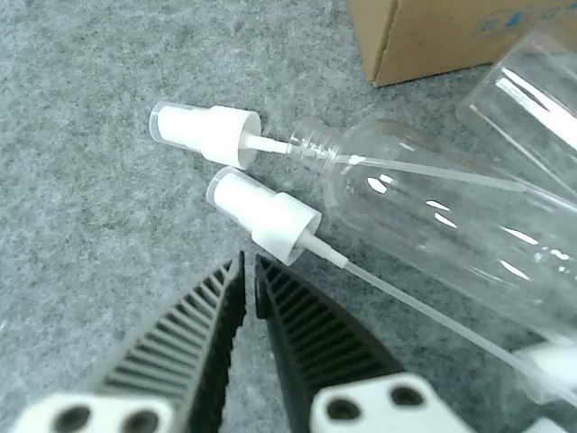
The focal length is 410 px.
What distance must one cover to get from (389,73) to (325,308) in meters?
0.113

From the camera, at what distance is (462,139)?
0.172 meters

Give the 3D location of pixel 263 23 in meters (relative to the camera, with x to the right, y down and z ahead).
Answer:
(-0.012, -0.095, 0.197)

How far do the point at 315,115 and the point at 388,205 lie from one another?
5.5 centimetres

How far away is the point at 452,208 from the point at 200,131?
0.345 ft

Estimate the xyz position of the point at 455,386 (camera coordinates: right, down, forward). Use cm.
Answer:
(6.1, 6.1, 15.0)

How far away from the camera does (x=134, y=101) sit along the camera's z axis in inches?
7.68

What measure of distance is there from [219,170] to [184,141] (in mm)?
20

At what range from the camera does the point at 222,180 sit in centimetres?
16.9

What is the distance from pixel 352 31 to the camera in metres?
0.192

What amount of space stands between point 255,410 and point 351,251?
0.242 feet

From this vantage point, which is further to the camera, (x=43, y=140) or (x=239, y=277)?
(x=43, y=140)

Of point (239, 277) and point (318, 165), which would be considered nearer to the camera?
point (239, 277)

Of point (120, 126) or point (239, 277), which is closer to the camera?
point (239, 277)

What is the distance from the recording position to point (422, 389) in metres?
0.076

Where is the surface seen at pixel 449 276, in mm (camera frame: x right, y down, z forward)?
(61, 21, 154)

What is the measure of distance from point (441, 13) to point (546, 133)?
6.2 cm

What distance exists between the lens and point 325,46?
0.191 meters

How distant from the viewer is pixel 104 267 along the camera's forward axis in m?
0.179

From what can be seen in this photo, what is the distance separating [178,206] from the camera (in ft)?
0.595

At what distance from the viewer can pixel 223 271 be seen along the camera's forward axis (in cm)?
12.7
